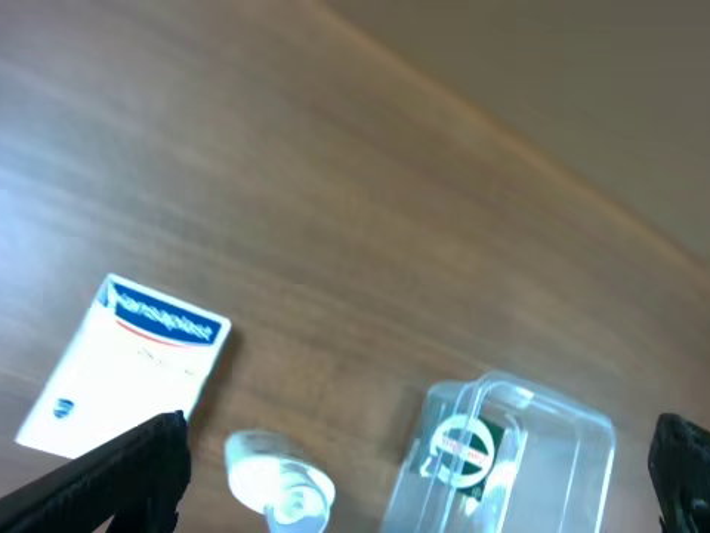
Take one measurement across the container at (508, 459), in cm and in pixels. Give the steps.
Physical size ≈ 16.1 cm
Edge pixels: (408, 452), (613, 452)
Size in pixels = 613 - 408 = 205 px
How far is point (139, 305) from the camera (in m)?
0.31
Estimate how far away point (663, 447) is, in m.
0.09
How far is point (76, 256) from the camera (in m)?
0.33
